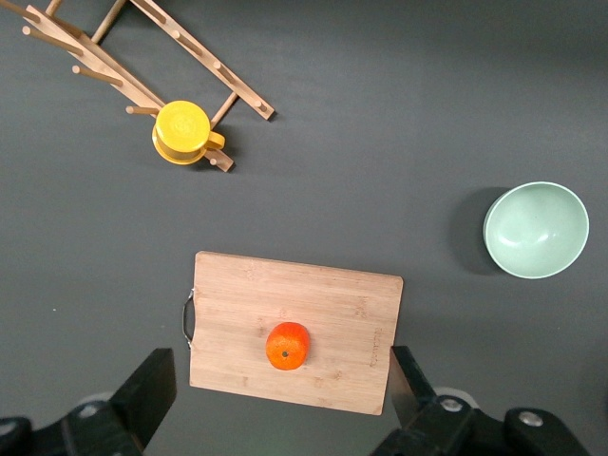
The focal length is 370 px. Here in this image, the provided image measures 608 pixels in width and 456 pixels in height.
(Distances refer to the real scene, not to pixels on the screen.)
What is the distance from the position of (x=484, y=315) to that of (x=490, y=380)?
0.11 metres

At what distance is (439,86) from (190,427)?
0.70 metres

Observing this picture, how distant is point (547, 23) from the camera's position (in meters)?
0.50

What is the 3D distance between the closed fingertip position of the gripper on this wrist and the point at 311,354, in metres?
0.46

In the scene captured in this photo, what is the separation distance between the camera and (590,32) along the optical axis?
19.74 inches

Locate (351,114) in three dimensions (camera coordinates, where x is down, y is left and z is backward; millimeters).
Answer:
(-175, -66, -546)

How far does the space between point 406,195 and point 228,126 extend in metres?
0.29

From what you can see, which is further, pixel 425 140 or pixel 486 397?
pixel 486 397

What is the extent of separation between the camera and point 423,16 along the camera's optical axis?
517 mm

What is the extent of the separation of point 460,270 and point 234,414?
17.84 inches

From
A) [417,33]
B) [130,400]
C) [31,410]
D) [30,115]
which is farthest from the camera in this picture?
[31,410]

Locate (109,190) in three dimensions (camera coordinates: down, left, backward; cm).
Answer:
(-6.8, 32.2, -59.7)

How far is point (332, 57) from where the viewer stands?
53.6cm

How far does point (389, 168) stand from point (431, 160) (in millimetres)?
64

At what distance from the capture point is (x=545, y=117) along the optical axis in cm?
52.3

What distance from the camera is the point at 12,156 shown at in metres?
0.60

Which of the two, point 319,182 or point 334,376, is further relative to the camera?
point 334,376

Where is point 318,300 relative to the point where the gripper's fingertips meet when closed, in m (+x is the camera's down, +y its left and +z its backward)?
(0.047, -0.029, -0.422)

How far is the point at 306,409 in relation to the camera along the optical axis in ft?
2.05

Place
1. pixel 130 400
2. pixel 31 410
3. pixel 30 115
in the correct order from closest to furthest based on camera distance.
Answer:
pixel 130 400, pixel 30 115, pixel 31 410

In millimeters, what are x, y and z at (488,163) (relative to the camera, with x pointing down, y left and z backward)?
(-101, -268, -540)

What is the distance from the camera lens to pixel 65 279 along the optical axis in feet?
2.06

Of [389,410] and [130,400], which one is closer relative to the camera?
[130,400]

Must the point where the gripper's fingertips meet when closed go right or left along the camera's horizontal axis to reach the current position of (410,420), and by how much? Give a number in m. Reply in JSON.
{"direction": "right", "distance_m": 0.043}

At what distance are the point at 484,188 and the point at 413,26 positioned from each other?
25.6 cm

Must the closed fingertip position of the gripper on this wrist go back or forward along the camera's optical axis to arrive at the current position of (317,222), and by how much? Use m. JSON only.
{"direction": "forward", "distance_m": 0.412}

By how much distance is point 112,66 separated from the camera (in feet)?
1.78
